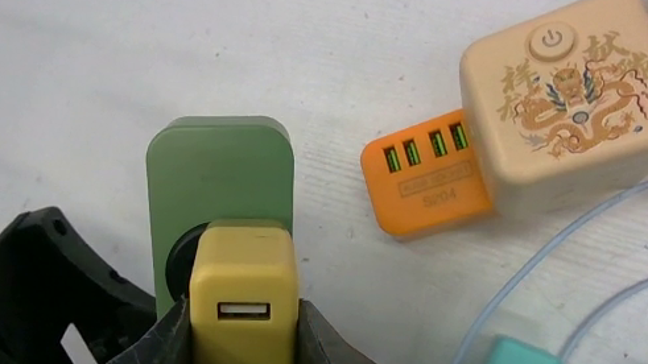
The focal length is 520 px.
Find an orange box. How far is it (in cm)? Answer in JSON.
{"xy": [425, 183], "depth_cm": 24.0}
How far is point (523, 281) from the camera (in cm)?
24.7
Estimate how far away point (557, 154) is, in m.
0.16
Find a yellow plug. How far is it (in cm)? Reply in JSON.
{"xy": [243, 284], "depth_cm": 12.6}
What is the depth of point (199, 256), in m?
0.13
